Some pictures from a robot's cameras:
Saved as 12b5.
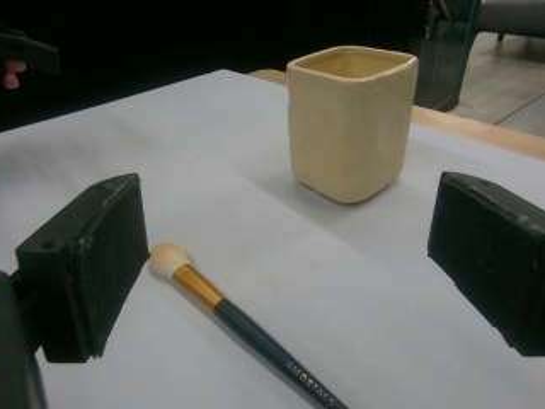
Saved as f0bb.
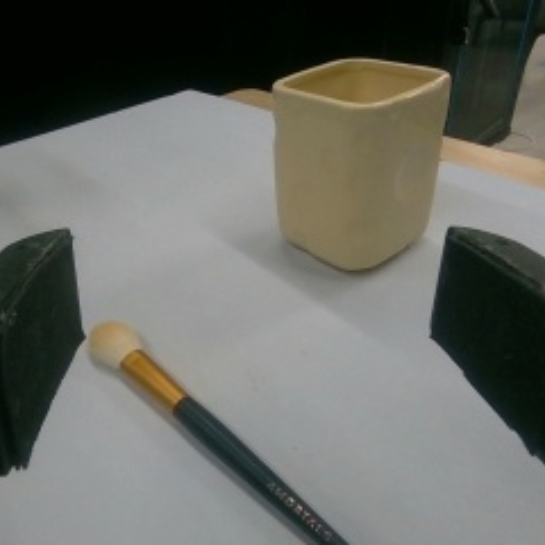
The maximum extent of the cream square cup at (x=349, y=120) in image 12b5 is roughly 0.141 m.
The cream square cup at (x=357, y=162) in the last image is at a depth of 0.267 m.
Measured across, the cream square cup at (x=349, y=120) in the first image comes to 0.099 m.
